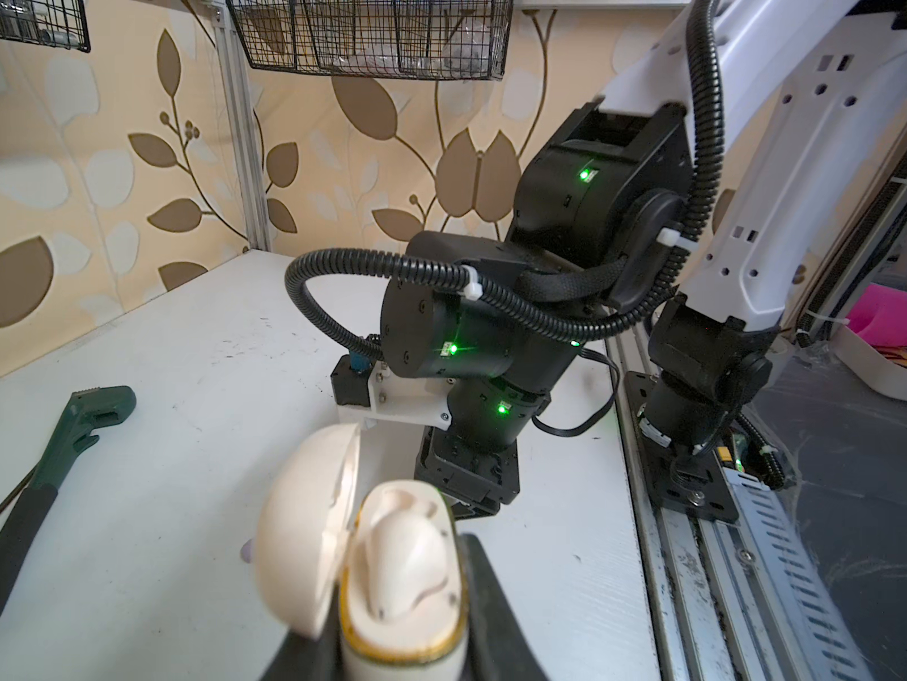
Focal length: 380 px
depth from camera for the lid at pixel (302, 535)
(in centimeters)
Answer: 6.9 cm
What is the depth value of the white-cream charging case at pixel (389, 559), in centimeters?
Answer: 6.3 cm
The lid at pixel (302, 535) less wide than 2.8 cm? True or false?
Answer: true
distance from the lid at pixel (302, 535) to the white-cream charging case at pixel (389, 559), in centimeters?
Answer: 1.7 cm
